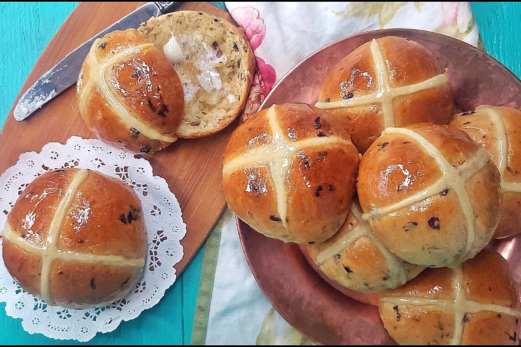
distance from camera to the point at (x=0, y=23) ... 39.0cm
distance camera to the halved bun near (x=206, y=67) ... 37.1cm
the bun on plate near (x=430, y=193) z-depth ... 27.3cm
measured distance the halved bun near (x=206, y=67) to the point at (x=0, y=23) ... 15.6cm
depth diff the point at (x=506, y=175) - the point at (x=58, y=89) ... -6.7cm
